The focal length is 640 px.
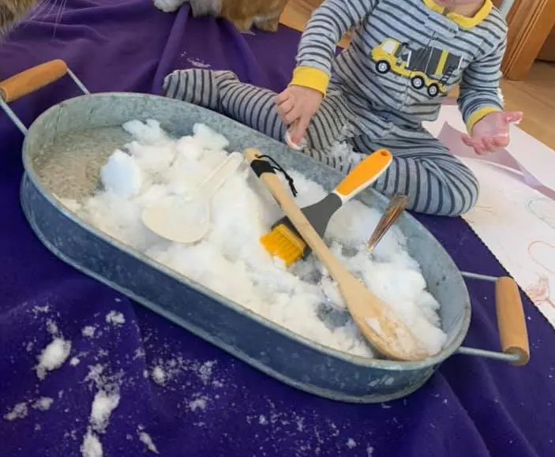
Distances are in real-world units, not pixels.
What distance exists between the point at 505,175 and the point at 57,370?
0.79 metres

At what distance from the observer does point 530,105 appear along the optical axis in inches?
61.6

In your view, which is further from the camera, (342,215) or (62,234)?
(342,215)

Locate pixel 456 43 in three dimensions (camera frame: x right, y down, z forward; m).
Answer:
(0.23, -0.24, 0.83)

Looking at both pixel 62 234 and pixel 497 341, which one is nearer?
pixel 62 234

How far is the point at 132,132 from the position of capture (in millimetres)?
693

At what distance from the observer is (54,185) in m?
0.59

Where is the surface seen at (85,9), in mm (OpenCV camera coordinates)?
(-307, -349, 1027)

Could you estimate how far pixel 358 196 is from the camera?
0.69 metres

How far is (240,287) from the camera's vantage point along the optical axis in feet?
1.76

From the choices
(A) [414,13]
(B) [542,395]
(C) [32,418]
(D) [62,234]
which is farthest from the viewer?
(A) [414,13]

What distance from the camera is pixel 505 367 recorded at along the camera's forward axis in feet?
2.09

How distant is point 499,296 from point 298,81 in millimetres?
321

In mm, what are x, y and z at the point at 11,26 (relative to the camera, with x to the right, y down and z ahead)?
(-259, -196, 625)

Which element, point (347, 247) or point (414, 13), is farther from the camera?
point (414, 13)

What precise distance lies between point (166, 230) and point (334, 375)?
19 cm

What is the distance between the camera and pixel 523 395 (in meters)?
0.62

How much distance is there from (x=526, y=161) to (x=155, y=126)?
711mm

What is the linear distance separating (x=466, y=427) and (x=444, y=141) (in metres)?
0.64

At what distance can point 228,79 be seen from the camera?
35.4 inches

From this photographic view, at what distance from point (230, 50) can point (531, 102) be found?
86 cm

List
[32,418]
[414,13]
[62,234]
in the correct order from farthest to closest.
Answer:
[414,13] > [62,234] > [32,418]

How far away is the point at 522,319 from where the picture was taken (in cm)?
55
